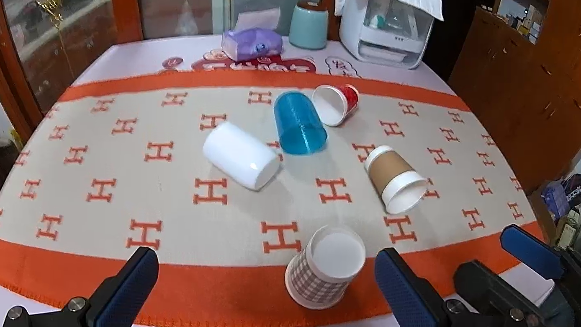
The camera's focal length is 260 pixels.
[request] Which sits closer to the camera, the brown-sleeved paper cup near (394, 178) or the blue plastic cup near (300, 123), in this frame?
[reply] the brown-sleeved paper cup
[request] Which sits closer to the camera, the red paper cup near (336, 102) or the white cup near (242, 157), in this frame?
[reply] the white cup
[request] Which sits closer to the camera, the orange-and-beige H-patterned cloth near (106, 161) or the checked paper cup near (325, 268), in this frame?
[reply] the checked paper cup
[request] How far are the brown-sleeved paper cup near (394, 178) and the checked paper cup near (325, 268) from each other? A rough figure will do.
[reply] 18 centimetres
